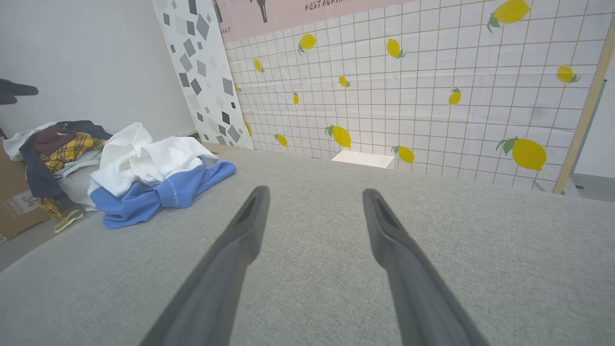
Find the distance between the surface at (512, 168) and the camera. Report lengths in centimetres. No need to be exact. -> approximately 67 centimeters
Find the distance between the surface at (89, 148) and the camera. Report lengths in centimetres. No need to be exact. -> approximately 109 centimeters
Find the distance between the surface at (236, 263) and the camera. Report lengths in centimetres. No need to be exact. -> approximately 8 centimeters
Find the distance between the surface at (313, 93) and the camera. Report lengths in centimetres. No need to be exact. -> approximately 94 centimeters
